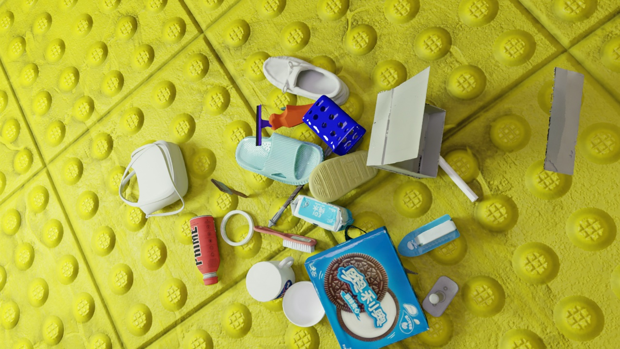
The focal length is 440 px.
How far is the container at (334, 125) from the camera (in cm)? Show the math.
Edges: (310, 107), (355, 146)
Actual size parallel to the image plane ~ 13.9 cm
Size in the image = sqrt((355 - 310)**2 + (146 - 107)**2) = 60 px
Depth = focal length * actual size / size in the image = 440 * 13.9 / 60 = 101.9 cm
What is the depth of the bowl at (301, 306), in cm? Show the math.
Edges: (294, 283), (313, 326)
Actual size parallel to the image plane ~ 11.0 cm
Size in the image = sqrt((313 - 294)**2 + (326 - 283)**2) = 47 px
Depth = focal length * actual size / size in the image = 440 * 11.0 / 47 = 103.0 cm
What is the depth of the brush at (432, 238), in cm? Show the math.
Edges: (398, 252), (454, 224)
Actual size parallel to the image plane ~ 13.8 cm
Size in the image = sqrt((454 - 398)**2 + (252 - 224)**2) = 63 px
Depth = focal length * actual size / size in the image = 440 * 13.8 / 63 = 96.4 cm
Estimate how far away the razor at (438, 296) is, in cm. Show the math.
Edges: (452, 279), (428, 313)
Actual size parallel to the image plane ~ 8.6 cm
Size in the image = sqrt((452 - 428)**2 + (313 - 279)**2) = 42 px
Depth = focal length * actual size / size in the image = 440 * 8.6 / 42 = 90.1 cm
